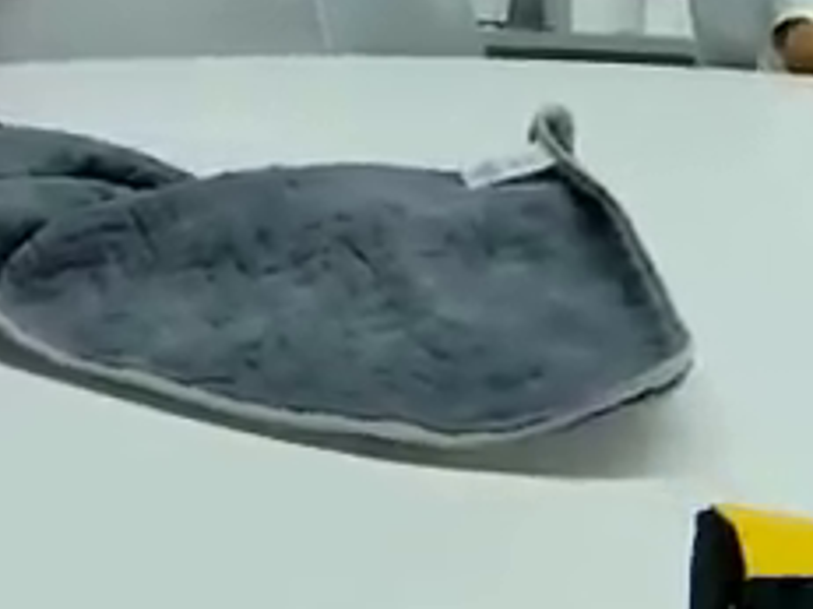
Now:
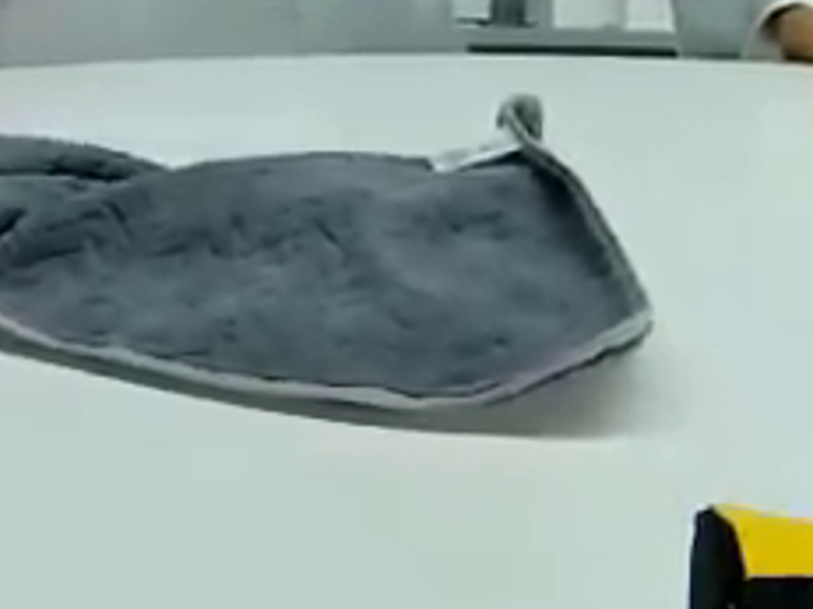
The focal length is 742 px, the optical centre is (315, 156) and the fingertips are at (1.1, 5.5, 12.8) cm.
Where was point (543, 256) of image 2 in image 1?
[579, 282]
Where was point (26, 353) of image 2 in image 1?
[44, 372]
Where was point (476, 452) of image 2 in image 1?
[507, 489]
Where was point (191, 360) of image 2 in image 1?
[214, 387]
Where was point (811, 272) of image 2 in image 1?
out of view
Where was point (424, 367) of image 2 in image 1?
[457, 401]
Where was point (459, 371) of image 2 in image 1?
[493, 406]
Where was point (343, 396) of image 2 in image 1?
[372, 430]
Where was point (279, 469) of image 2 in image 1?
[305, 507]
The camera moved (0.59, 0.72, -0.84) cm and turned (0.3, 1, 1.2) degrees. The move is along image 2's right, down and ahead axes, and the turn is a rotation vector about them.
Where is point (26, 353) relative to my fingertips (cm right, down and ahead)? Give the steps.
Same point in image 1: (44, 372)
Lens distortion: significant, but it mostly cancels in the depth
Corrected for the turn = (44, 372) rotated by (-0.3, -1, -1.2) degrees = (33, 383)
Parallax in y = 383 - 353 = 30 px
Pixels from centre = 383 - 156 = 227 px
Depth = (focal length · move down - pixels from centre · move ahead) / parallax = (742 · 0.72 - 227 · (-0.84)) / 30 = (534.24 - (-190.68)) / 30 = 724.92 / 30 = 24.2 cm
Right of the camera ≈ -10.2 cm
Down from the camera ≈ 7.0 cm
Offset = (right, down, depth) - fingertips = (-10.2, 7.0, 24.2) - (1.1, 5.5, 12.8) = (-11.3, 1.5, 11.4) cm
If I closed now, would that point be between the fingertips? no
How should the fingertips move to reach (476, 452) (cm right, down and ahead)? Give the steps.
Same point in image 1: (507, 489)
Lens distortion: too large to triangulate
Depth by eye ≈ 18.3 cm
Right of the camera ≈ 4.3 cm
Down from the camera ≈ 7.9 cm
Offset = (right, down, depth) - fingertips = (4.3, 7.9, 18.3) - (1.1, 5.5, 12.8) = (3.2, 2.4, 5.5) cm
If I closed now, would that point be between the fingertips? no
